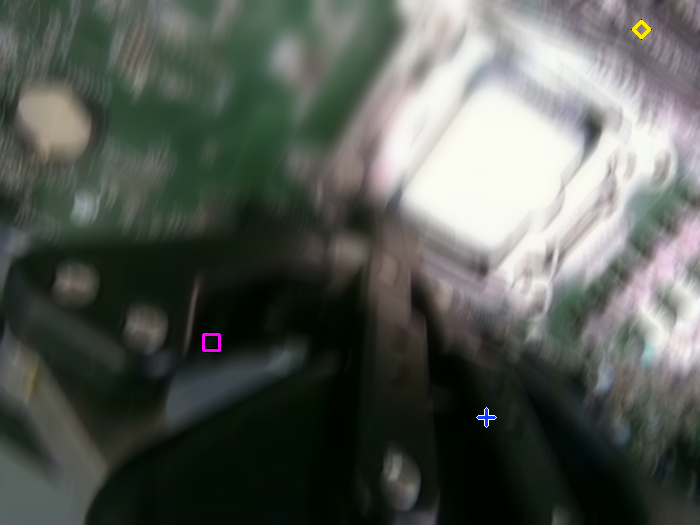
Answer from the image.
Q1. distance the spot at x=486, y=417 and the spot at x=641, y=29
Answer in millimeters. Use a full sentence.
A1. Between the spot at x=486, y=417 and the spot at x=641, y=29, the distance is 114 mm.

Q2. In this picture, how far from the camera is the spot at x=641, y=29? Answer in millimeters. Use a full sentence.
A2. The distance between the camera and the spot at x=641, y=29 comes out to 131 mm.

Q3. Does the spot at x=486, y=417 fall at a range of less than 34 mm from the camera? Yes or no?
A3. no

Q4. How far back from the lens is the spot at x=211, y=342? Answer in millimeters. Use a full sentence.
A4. The depth of the spot at x=211, y=342 is 96 mm.

